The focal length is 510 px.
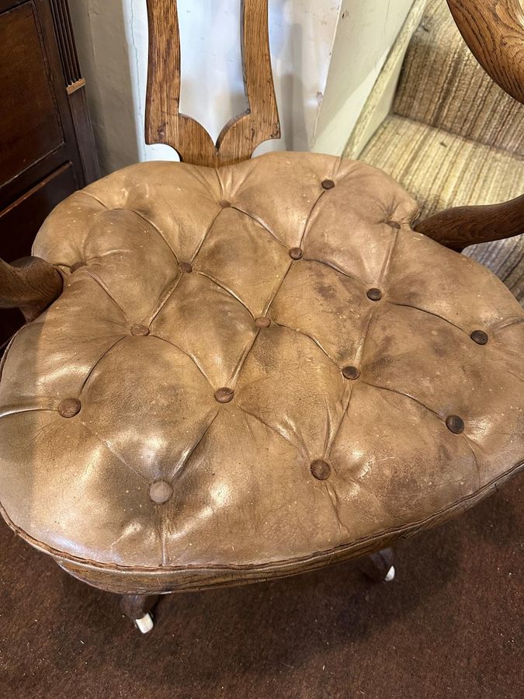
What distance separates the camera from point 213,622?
2.90ft

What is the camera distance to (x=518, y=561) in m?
0.98

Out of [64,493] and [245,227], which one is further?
[245,227]

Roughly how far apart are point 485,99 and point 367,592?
107 cm

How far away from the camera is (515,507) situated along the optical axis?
105 cm

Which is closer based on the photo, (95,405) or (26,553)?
(95,405)

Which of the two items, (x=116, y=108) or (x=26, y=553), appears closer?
(x=26, y=553)

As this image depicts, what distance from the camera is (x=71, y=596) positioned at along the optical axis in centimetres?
89

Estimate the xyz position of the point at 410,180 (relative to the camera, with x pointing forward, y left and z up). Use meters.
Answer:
(1.12, -0.32, 0.37)

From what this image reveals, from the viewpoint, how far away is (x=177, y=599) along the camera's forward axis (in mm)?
903

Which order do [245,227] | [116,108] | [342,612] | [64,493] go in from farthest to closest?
[116,108], [342,612], [245,227], [64,493]

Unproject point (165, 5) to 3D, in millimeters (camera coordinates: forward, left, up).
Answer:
(683, 128, 458)

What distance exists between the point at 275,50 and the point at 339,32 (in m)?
0.12

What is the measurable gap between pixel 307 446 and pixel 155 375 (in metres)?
0.19

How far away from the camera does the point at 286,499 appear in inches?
20.8

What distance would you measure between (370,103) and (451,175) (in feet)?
0.78

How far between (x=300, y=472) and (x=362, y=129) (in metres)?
0.83

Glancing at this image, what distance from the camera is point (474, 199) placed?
1.09 m

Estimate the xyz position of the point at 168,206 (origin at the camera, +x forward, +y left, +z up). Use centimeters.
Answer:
(73, 13, 20)

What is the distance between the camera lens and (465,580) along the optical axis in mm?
957

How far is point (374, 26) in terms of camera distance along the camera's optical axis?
3.05ft

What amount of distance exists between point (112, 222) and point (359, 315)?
35 cm

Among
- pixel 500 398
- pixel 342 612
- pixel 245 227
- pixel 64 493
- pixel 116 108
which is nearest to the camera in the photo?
pixel 64 493
